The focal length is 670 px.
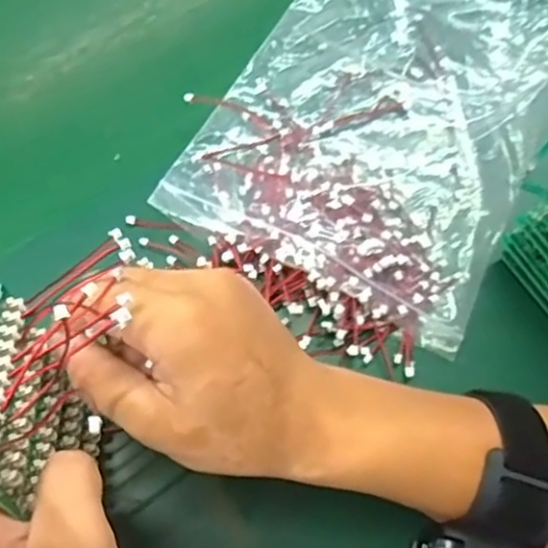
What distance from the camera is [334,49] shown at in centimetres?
42.8

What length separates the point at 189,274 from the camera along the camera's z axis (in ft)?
0.84

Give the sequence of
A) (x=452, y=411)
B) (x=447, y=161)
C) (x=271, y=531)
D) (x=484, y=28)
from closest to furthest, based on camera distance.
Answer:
(x=452, y=411) → (x=271, y=531) → (x=447, y=161) → (x=484, y=28)

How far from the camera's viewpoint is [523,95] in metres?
0.42

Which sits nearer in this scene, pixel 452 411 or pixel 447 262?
pixel 452 411

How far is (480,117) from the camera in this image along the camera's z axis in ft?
1.36

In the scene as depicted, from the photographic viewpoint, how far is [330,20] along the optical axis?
0.44 m

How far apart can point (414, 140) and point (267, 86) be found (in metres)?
0.09

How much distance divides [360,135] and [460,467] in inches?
8.34

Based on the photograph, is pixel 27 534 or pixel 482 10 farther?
pixel 482 10

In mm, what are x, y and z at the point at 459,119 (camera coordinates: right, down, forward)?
(107, -87, 413)

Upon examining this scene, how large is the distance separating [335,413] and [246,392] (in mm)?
40

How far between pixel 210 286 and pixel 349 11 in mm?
258

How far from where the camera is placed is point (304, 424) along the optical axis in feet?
0.83

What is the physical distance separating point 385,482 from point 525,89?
27.6cm

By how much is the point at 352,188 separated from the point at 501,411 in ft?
0.48

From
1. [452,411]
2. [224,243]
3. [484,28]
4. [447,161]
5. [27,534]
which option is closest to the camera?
[27,534]

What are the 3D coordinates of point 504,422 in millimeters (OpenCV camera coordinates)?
(95, 62, 276)

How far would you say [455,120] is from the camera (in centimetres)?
41.3

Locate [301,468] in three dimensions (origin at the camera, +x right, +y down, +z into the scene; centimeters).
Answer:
(1.1, 7.6, 25.3)

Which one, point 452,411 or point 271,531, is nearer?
point 452,411

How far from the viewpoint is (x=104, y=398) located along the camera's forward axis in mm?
246

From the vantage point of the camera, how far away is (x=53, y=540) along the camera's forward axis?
0.21 m
